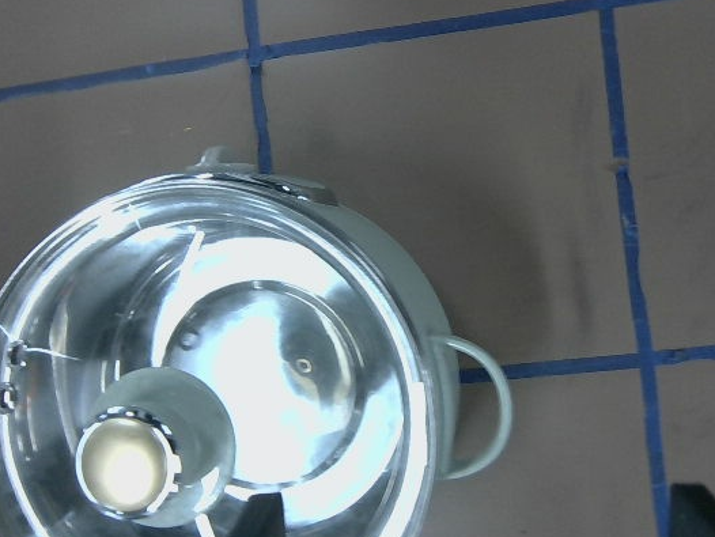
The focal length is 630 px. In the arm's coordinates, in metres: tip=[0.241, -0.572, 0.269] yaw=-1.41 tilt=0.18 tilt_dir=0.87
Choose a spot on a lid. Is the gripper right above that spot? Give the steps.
Lid: pixel (200, 351)
Going straight down, the gripper lands at: (492, 375)
Error right in the picture: about -0.182 m
Error up in the picture: about 0.021 m
Picture right, in the arm's axes = (cos(yaw), sin(yaw)) = (cos(-1.41), sin(-1.41)) = (0.160, -0.987)
Picture up, in the arm's axes = (-sin(yaw), cos(yaw)) = (0.987, 0.160)
Move = error right * picture right + error up * picture up = -0.182 * (0.160, -0.987) + 0.021 * (0.987, 0.160) = (-0.008, 0.183) m
Goal = tip + move = (0.241, -0.572) + (-0.008, 0.183) = (0.233, -0.389) m
Distance to move = sqrt((-0.008)^2 + 0.183^2) = 0.183 m
Lined up (within 0.02 m)? 0.183 >= 0.02, so no
